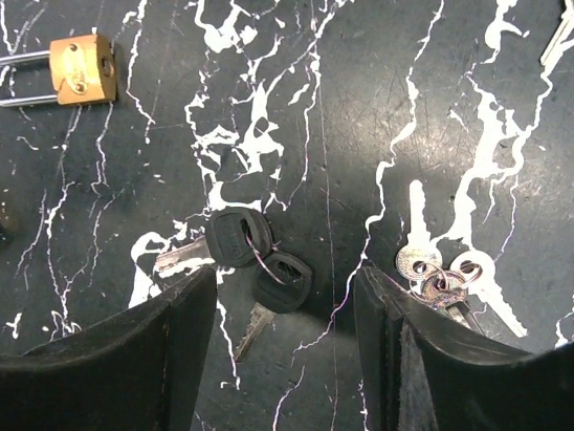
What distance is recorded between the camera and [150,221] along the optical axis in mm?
210

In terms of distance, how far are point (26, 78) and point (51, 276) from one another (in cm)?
10.4

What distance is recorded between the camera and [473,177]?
0.171 meters

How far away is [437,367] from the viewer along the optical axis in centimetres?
6.1

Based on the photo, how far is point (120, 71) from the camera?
0.675 feet

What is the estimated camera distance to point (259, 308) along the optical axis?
19.9 cm

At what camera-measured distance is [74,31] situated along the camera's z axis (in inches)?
8.24

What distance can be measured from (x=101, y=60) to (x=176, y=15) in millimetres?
41

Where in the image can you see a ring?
(259, 259)

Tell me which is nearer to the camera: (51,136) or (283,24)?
(283,24)

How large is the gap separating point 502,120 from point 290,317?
0.419 ft

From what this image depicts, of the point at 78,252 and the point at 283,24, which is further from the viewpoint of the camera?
the point at 78,252

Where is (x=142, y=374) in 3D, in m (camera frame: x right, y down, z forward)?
(-0.027, 0.030, 0.077)

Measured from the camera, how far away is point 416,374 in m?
0.071

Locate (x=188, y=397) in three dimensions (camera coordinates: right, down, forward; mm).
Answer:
(-26, 48, 107)

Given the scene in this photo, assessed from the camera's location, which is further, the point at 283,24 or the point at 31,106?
the point at 31,106

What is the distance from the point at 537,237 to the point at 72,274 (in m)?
0.228

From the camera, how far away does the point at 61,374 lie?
0.166 feet
